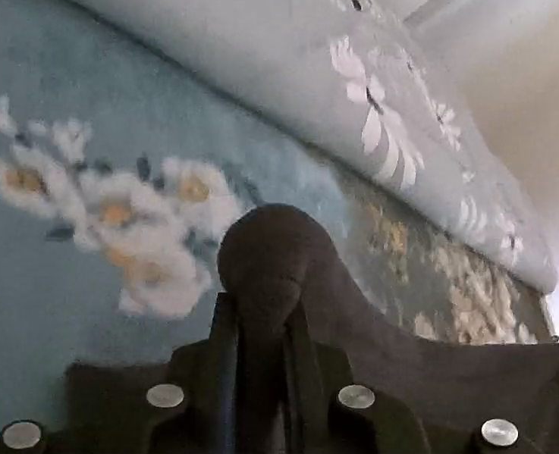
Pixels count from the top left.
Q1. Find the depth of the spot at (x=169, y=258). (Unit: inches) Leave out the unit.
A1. 11.9

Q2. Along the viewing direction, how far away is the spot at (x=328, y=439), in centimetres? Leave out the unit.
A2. 7.8

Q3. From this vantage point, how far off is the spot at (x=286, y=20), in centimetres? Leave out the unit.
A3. 51.3

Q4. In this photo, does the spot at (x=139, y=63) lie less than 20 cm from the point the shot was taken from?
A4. No

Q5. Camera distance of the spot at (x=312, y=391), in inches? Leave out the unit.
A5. 3.5

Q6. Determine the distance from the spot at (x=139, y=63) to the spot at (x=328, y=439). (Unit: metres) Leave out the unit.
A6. 0.365

